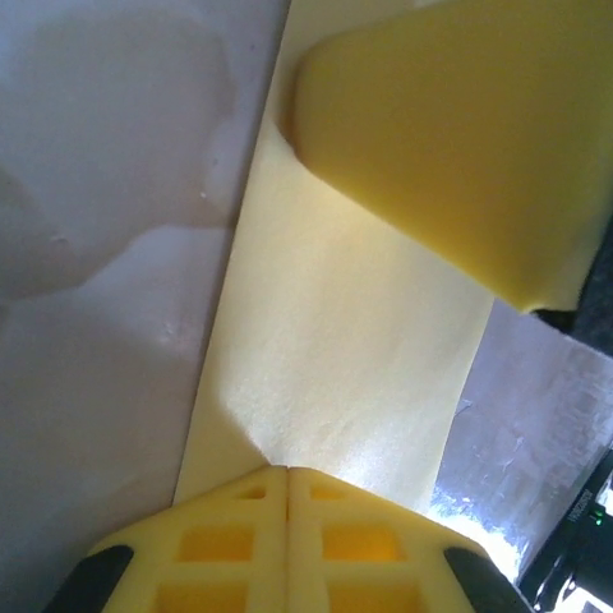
Along where the gripper points, the separation between its tips and the paper at 342,370 is 1.4 cm.
To reach the paper at 342,370, the hand has to go right.
